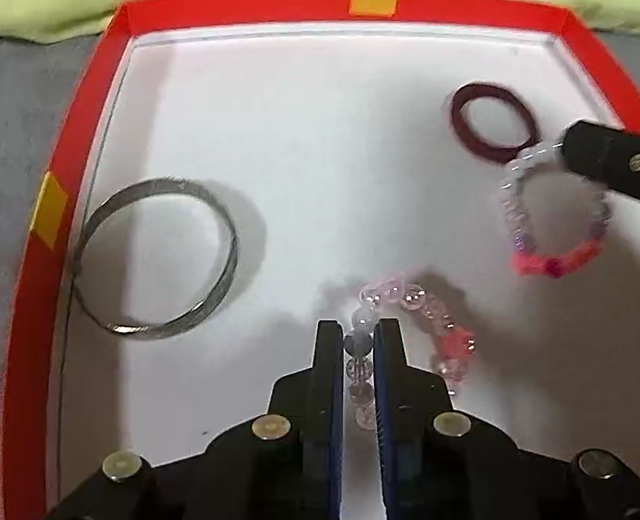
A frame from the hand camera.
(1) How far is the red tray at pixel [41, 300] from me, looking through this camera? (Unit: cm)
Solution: 14 cm.
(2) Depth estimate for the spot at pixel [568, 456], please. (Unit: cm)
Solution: I'd estimate 13 cm.
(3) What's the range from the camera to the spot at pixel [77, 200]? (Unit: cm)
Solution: 17 cm or so.
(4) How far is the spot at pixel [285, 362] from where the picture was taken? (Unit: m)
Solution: Roughly 0.15 m from the viewpoint.
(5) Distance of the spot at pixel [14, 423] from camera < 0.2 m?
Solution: Yes.
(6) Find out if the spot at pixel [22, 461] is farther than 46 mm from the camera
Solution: Yes.
